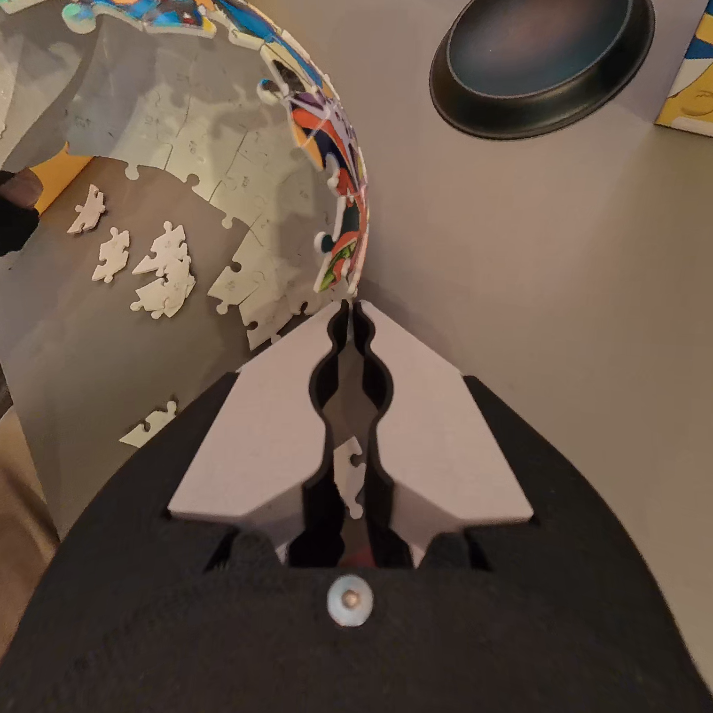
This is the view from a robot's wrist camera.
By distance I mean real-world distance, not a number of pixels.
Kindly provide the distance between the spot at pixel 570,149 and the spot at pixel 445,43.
0.084m
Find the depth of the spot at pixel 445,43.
0.179m
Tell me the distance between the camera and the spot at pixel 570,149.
0.156m
